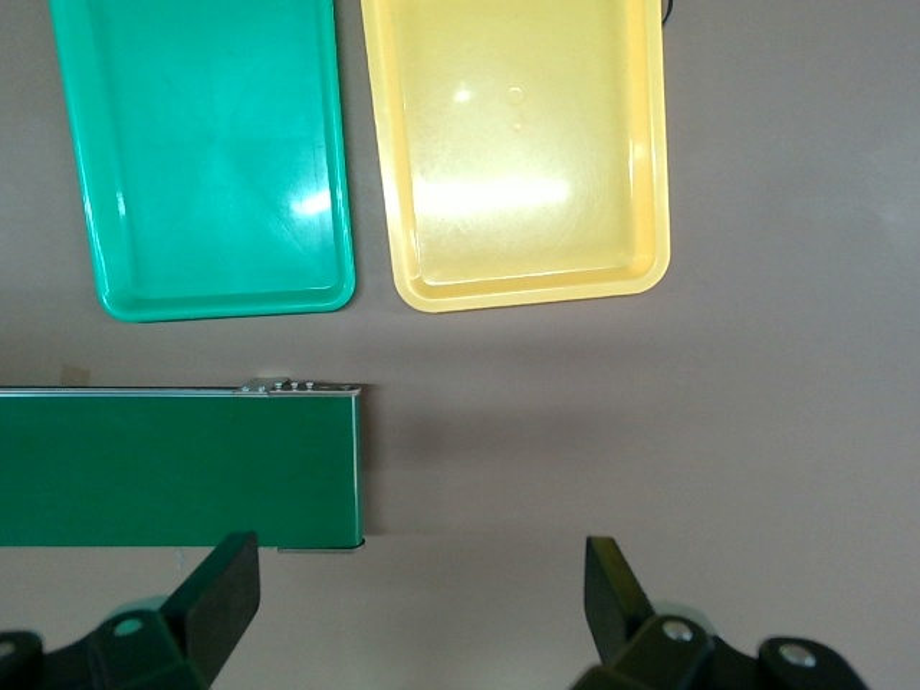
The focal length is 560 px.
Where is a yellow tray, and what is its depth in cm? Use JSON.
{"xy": [519, 108], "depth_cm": 53.1}
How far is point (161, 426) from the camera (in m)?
0.51
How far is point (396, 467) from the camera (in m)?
0.59
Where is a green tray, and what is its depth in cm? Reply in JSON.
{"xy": [203, 101], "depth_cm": 53.2}
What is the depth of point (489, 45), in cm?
52.1
